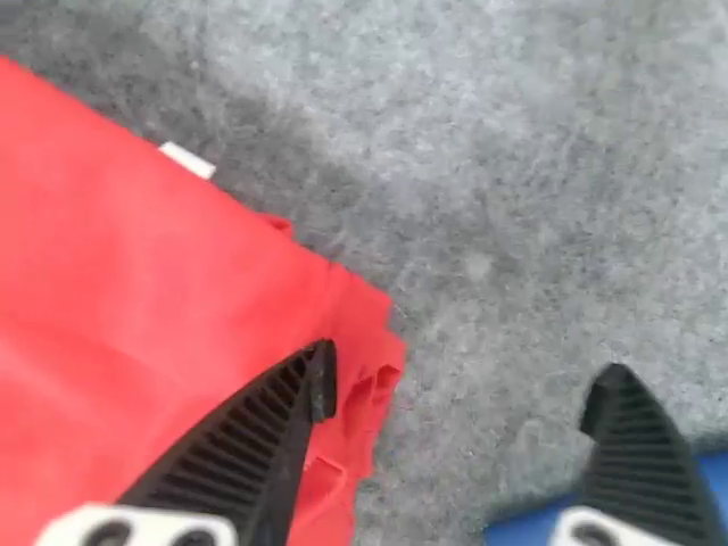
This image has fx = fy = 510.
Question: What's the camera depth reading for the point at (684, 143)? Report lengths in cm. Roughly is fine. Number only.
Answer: 17

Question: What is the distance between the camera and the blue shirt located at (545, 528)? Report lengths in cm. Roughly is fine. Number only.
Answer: 19

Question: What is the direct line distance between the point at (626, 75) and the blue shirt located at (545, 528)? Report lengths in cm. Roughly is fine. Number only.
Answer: 16

